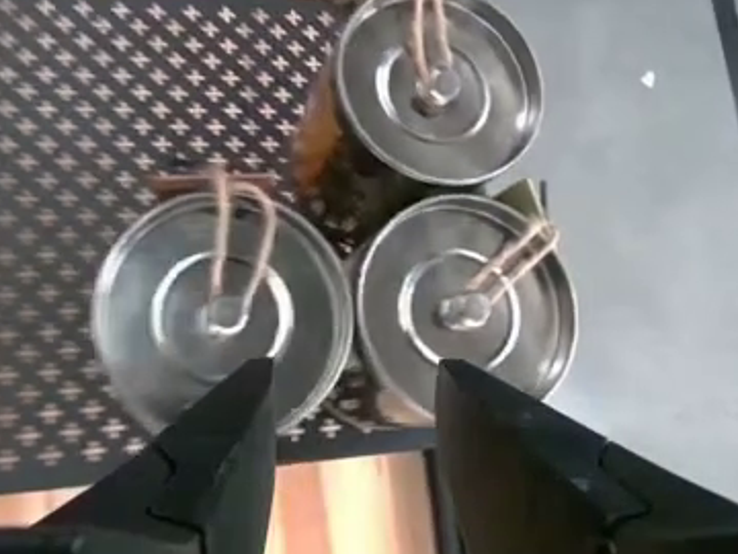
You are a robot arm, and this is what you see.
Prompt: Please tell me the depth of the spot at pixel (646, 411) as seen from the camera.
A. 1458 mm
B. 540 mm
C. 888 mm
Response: A.

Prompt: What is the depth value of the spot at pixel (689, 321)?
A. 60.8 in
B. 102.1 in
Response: A.

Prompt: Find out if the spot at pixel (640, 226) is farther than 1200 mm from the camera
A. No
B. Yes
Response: B.

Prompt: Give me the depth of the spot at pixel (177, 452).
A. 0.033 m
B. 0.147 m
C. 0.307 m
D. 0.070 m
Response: D.

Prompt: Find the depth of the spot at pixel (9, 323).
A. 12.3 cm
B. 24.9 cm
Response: B.

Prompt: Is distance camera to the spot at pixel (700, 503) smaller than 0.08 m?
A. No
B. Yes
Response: B.

